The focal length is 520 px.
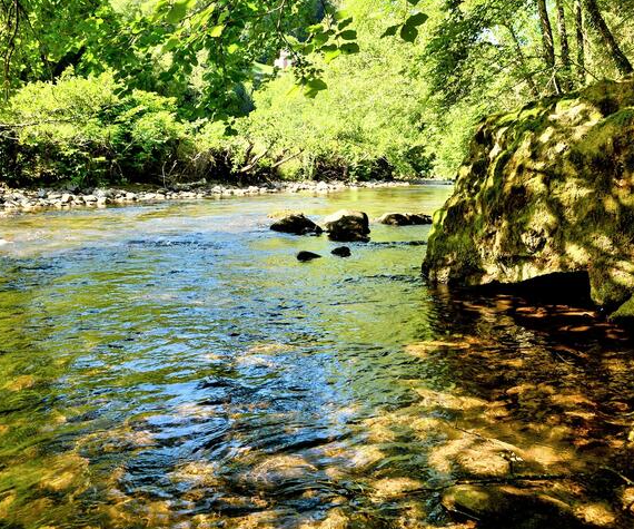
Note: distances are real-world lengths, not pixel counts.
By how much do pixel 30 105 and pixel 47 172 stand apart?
665 cm

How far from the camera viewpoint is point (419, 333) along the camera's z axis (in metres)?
5.64

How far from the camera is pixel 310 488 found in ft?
9.32

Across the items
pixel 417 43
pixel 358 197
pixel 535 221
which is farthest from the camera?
pixel 358 197

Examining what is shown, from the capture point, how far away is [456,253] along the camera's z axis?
814 cm

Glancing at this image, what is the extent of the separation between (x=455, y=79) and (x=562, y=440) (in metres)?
11.2

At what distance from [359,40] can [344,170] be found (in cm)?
2772

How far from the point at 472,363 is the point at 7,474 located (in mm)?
3624

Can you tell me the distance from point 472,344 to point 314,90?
3.24 m

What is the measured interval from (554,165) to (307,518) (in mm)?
5822

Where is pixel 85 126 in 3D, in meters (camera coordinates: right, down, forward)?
(-11.89, -7.07, 26.53)

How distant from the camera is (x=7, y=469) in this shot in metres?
3.05

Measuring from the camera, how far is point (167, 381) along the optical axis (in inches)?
173

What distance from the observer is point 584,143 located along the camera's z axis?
256 inches

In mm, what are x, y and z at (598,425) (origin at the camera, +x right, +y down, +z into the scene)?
(1852, 1059, 3418)

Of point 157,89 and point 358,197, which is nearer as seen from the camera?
point 358,197

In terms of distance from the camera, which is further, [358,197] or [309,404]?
[358,197]

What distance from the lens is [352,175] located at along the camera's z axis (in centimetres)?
4803

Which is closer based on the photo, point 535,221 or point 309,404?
point 309,404

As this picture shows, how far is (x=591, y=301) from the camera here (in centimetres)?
659

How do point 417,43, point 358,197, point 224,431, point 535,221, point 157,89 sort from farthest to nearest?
1. point 157,89
2. point 358,197
3. point 417,43
4. point 535,221
5. point 224,431

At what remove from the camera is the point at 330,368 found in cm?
468

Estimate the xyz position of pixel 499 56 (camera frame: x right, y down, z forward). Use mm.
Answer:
(4687, -5329, 13271)
